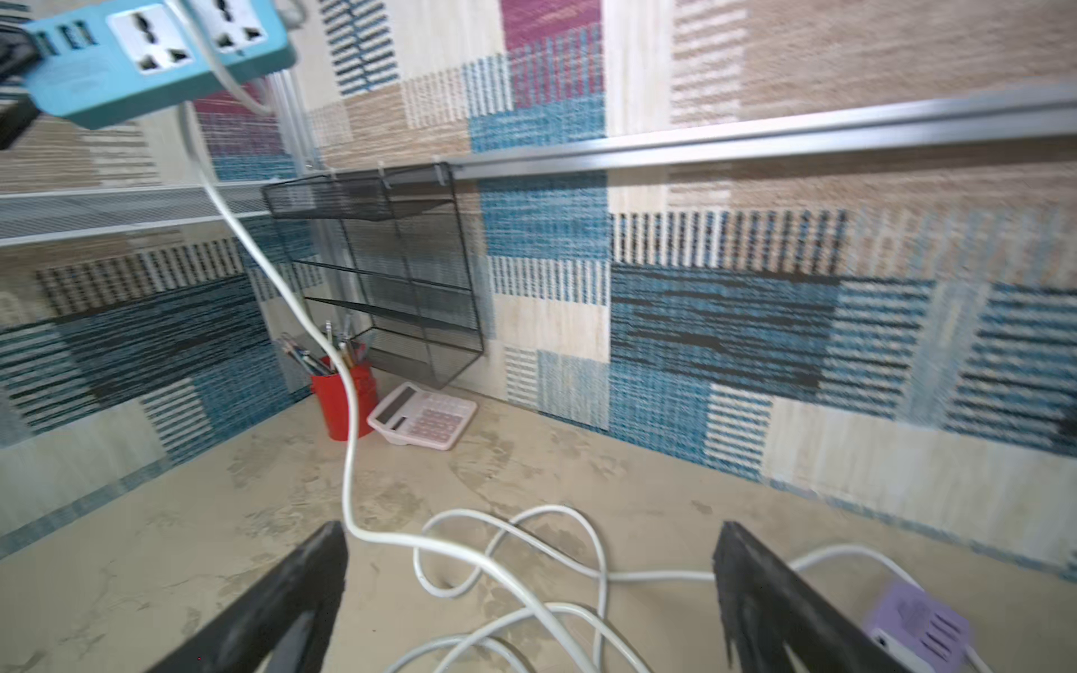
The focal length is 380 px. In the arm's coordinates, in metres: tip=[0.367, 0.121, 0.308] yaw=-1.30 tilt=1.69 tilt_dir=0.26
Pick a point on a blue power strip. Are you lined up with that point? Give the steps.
Blue power strip: at (121, 66)
Spot straight below the gripper: below the picture
Error right in the picture ≈ -0.265 m
Error up in the picture ≈ 0.217 m
Picture right, in the arm's axes = (cos(yaw), sin(yaw)) = (cos(-1.30), sin(-1.30)) = (0.267, -0.964)
Picture up, in the arm's axes = (-sin(yaw), cos(yaw)) = (0.964, 0.267)
Move = error right × picture right + error up × picture up = -0.265 × (0.267, -0.964) + 0.217 × (0.964, 0.267) = (0.138, 0.313) m
Goal = tip + move = (0.367, 0.121) + (0.138, 0.313) = (0.505, 0.434) m
Distance to move = √(0.138² + 0.313²) = 0.342 m
Lined up (within 0.02 m)? 0.342 ≥ 0.02, so no
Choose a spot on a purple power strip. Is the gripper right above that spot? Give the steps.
Purple power strip: at (914, 627)
Spot straight below the gripper: below the picture
Error right in the picture ≈ 0.283 m
Error up in the picture ≈ 0.140 m
Picture right, in the arm's axes = (cos(yaw), sin(yaw)) = (cos(-1.30), sin(-1.30)) = (0.267, -0.964)
Picture up, in the arm's axes = (-sin(yaw), cos(yaw)) = (0.964, 0.267)
Move = error right × picture right + error up × picture up = 0.283 × (0.267, -0.964) + 0.140 × (0.964, 0.267) = (0.211, -0.235) m
Goal = tip + move = (0.367, 0.121) + (0.211, -0.235) = (0.578, -0.114) m
Distance to move = √(0.211² + (-0.235)²) = 0.316 m
Lined up (within 0.02 m)? 0.316 ≥ 0.02, so no
